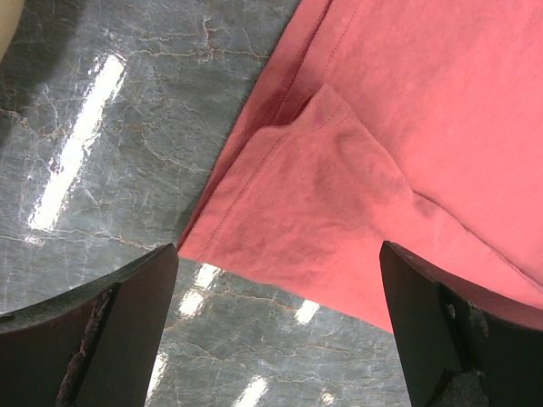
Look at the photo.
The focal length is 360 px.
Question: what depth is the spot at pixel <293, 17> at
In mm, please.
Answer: 197 mm

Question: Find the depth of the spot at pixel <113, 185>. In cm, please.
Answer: 20.1 cm

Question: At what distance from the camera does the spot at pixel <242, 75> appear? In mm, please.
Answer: 200 mm

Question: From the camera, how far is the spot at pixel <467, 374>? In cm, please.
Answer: 7.8 cm

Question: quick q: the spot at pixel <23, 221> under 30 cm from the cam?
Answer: yes

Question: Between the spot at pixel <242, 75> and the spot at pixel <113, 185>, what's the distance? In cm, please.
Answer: 9.5 cm

